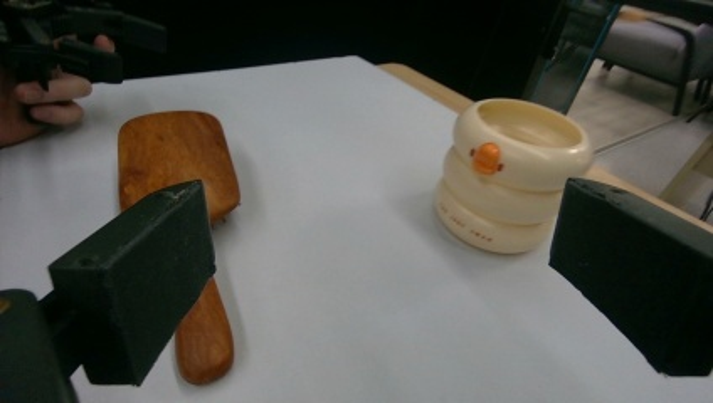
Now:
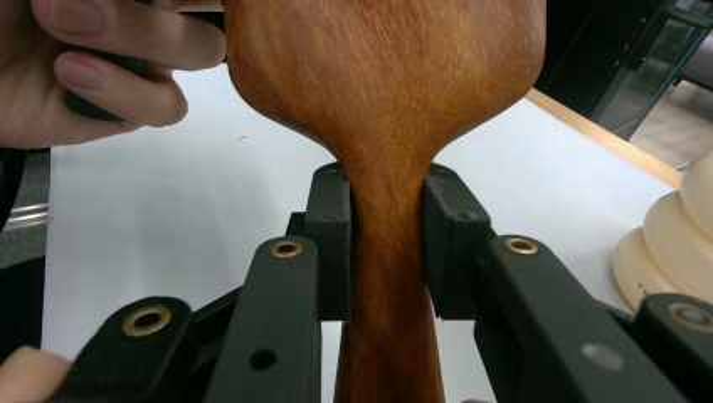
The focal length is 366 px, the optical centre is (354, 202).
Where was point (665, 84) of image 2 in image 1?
[585, 68]
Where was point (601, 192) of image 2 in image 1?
hidden
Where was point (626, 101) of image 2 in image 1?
[556, 87]
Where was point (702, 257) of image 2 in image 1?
[460, 177]
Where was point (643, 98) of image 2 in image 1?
[567, 83]
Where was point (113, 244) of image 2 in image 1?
[51, 214]
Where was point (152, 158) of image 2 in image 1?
[83, 155]
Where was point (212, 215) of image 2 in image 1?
hidden
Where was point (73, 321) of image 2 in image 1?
[20, 261]
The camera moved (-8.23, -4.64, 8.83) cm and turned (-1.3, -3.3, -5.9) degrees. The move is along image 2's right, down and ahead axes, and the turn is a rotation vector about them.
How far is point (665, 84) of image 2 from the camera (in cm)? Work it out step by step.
Match in image 1: (585, 68)
Lens distortion: small
Corrected for the turn = (585, 68) rotated by (1.3, 3.3, 5.9) degrees = (632, 80)
Parallax in x = 632 - 665 = -33 px
Pixels from centre = 632 - 354 = 278 px
Depth = (focal length × move right - pixels from centre × move ahead) / parallax = (366 × (-8.23) - 278 × 8.83) / (-33) = (-3012.18 - 2454.74) / (-33) = -5466.92 / (-33) = 165.7 cm
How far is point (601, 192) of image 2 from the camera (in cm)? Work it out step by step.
Match in image 1: hidden, so can't triangulate
Depth ≈ 33.5 cm
